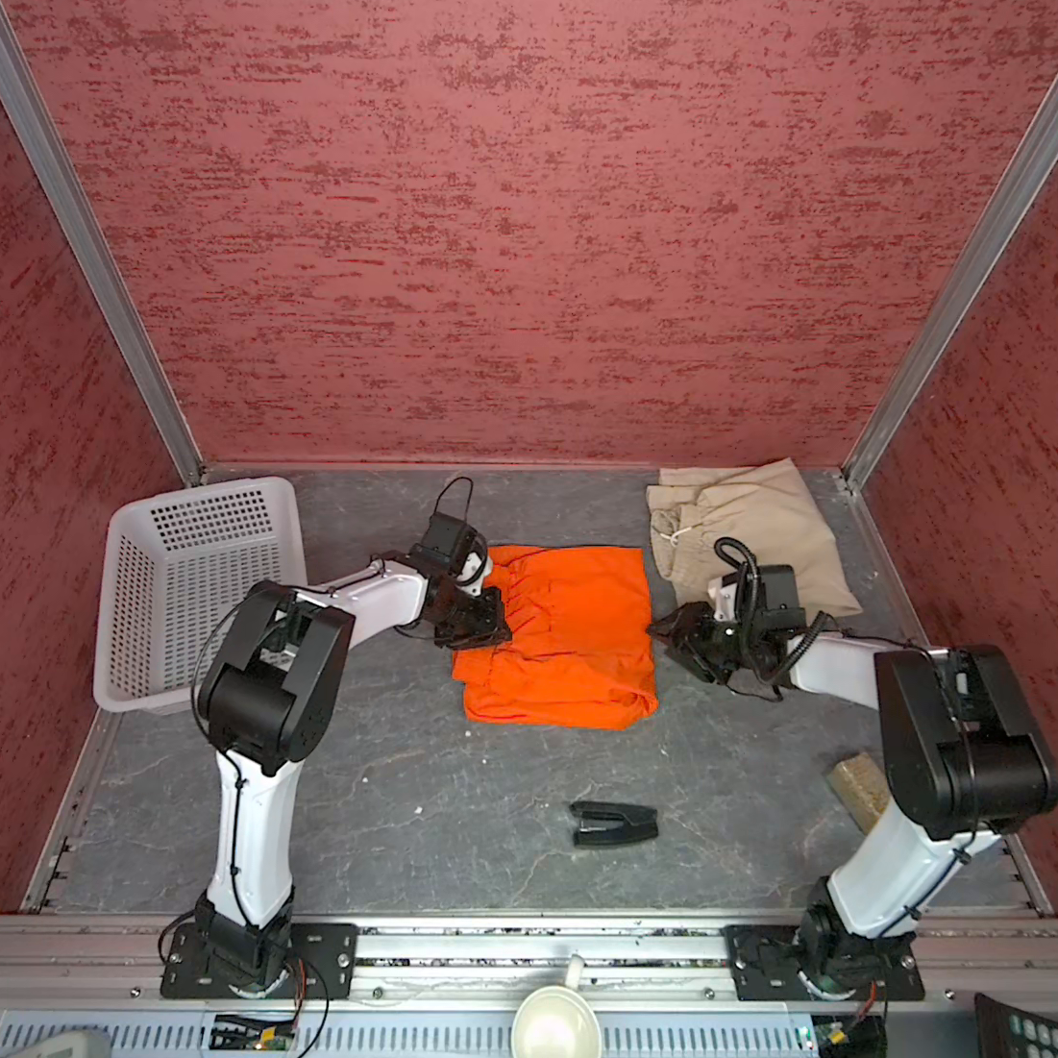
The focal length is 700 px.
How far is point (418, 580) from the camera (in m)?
0.736
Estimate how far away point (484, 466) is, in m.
1.265
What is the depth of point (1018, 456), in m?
0.903
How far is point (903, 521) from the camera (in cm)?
114.9
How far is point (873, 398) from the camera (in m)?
1.161
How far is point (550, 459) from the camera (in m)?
1.269
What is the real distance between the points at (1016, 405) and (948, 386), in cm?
14.2
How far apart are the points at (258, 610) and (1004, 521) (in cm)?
93.5
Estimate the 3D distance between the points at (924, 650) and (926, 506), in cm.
66.8
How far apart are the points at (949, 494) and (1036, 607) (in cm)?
22.5
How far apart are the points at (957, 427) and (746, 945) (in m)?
0.773
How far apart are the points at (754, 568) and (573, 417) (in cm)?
47.9
